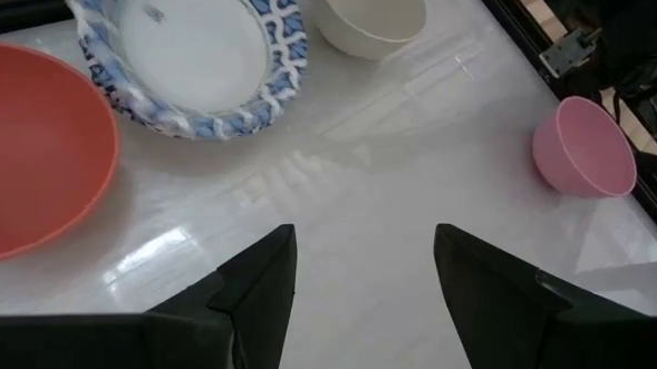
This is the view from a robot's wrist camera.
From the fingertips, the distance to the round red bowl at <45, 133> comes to 30 cm.
